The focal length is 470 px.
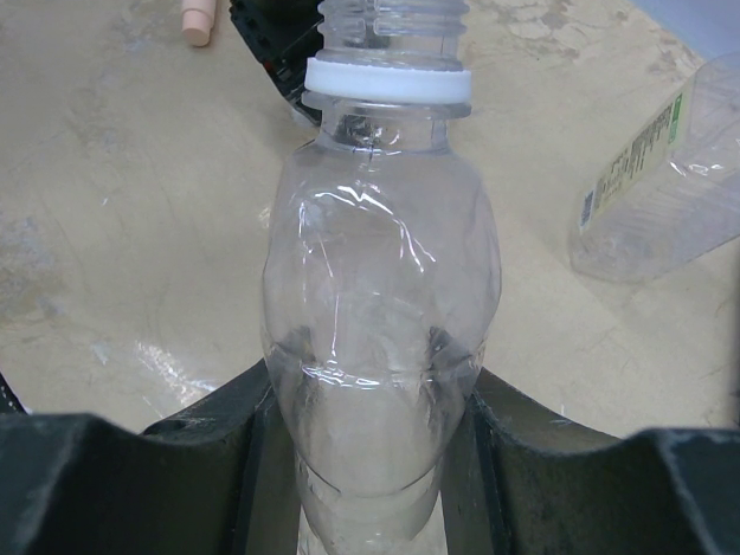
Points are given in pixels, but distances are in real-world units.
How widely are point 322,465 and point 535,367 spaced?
0.33m

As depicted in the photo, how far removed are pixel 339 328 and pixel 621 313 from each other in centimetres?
38.3

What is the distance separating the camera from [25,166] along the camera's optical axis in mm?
428

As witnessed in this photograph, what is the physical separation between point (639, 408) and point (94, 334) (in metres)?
0.45

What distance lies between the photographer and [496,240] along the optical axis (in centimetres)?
40.4

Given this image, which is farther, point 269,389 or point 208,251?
point 208,251

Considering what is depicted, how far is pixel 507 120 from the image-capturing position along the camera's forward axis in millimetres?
451

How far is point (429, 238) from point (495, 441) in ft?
0.12

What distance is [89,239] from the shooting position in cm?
40.7

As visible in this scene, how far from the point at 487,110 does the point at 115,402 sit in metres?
0.42

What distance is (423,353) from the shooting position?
0.272 ft

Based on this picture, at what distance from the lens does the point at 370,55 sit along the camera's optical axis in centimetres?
7.6

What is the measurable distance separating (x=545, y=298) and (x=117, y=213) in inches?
15.04

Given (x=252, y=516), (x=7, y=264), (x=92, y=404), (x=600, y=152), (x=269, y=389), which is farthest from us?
(x=600, y=152)

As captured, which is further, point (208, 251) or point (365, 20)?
point (208, 251)

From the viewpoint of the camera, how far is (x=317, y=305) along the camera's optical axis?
82 millimetres

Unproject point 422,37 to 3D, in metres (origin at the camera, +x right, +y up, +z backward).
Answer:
(0.008, 0.039, -0.075)

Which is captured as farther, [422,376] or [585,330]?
[585,330]

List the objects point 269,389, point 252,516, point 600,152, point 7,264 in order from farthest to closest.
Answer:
point 600,152, point 7,264, point 269,389, point 252,516

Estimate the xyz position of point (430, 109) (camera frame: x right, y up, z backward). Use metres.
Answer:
(0.010, 0.029, -0.081)

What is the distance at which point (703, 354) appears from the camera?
0.38m

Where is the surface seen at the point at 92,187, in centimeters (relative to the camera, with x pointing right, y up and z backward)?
(-25.1, 8.1, -42.2)

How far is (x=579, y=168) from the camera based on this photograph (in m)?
0.44
